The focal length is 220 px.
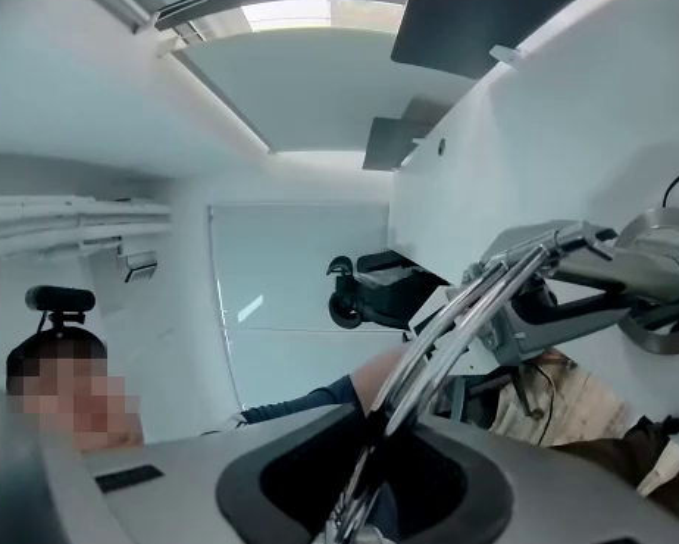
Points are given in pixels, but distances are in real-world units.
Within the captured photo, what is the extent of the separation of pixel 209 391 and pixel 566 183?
10.774 ft

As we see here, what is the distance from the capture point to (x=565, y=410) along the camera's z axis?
603 millimetres

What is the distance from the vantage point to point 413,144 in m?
1.037

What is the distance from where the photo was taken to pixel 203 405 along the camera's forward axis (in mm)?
2394

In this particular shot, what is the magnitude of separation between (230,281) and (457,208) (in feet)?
6.694

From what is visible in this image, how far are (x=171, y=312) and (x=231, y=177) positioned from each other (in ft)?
4.979

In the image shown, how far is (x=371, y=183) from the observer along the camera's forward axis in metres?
1.850

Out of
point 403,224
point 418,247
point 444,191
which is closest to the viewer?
point 444,191

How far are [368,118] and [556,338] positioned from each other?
1353 millimetres

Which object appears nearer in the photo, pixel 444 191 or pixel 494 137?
pixel 494 137

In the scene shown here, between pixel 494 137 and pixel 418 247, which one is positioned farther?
pixel 418 247

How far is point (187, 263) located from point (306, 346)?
143.8 cm

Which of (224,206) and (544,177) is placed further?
(224,206)

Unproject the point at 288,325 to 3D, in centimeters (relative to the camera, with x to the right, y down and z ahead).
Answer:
(-50.7, 51.7, 215.0)

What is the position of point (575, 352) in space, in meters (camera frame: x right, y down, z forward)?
(0.343, 0.108, 0.203)

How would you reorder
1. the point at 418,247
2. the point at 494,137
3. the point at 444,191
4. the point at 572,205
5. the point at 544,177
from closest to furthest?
the point at 572,205
the point at 544,177
the point at 494,137
the point at 444,191
the point at 418,247

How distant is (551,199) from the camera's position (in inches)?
10.54

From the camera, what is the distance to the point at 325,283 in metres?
2.050

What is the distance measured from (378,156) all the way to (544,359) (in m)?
1.490

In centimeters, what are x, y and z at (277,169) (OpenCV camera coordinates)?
(-54.0, -86.8, 185.2)

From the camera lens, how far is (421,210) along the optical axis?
101.9 centimetres

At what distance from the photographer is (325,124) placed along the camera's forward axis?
1.250m

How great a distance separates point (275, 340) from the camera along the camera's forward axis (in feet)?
7.190
